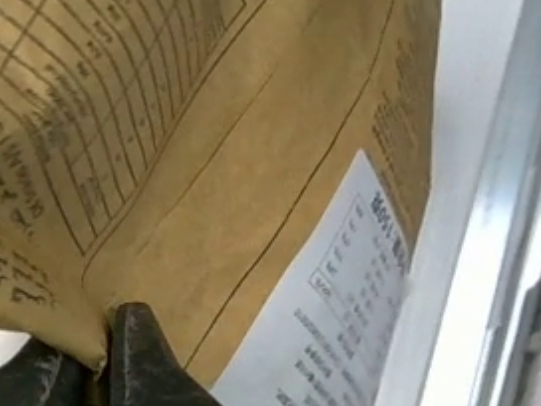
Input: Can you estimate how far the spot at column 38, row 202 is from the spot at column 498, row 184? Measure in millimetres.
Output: 277 mm
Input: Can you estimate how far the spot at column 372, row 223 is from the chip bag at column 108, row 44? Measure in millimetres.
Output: 96 mm
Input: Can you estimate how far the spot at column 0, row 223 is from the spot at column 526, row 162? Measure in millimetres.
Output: 297 mm
